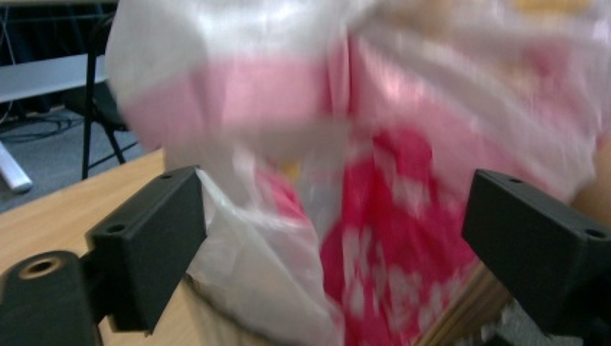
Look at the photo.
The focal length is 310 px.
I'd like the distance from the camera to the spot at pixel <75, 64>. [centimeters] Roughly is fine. Looks like 164 centimeters.
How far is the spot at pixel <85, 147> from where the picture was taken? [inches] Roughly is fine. It's about 47 inches away.
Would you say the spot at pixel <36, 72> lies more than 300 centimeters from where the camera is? No.
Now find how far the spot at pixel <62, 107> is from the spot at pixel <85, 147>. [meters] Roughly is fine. About 1.05 meters, straight-line.
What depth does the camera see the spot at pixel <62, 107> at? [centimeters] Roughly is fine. 193 centimeters, roughly.
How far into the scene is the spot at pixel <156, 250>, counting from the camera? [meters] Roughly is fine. 0.07 meters from the camera.
